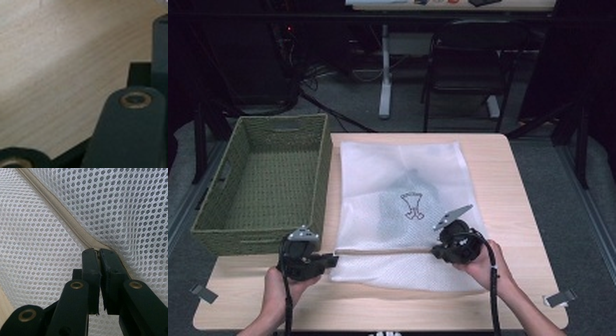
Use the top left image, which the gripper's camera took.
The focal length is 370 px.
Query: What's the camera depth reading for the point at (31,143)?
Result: The picture puts the point at (31,143) at a depth of 13.5 cm.
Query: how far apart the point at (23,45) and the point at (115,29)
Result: From the point at (23,45) to the point at (115,29) it is 3.5 cm.
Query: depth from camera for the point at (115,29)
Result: In this image, the depth of the point at (115,29) is roughly 14.7 cm.
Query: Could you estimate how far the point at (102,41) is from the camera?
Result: From the viewpoint of this photo, the point at (102,41) is 14.5 cm away.
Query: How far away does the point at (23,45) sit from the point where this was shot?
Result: Looking through the camera, the point at (23,45) is about 14.3 cm away.
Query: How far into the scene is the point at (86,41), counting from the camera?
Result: The scene depth at the point at (86,41) is 14.5 cm.
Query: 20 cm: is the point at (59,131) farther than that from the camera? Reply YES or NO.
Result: NO
